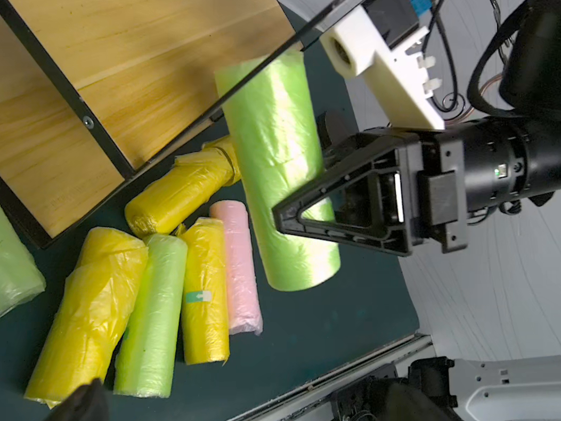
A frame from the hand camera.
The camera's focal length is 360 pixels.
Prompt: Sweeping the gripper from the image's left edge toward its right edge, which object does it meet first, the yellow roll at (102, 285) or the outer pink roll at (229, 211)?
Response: the yellow roll

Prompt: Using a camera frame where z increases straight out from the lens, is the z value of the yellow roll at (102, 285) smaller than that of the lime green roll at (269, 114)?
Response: no

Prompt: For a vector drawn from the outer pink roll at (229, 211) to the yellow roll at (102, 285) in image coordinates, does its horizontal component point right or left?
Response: left

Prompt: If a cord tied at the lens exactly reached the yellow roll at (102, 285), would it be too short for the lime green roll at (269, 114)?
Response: no

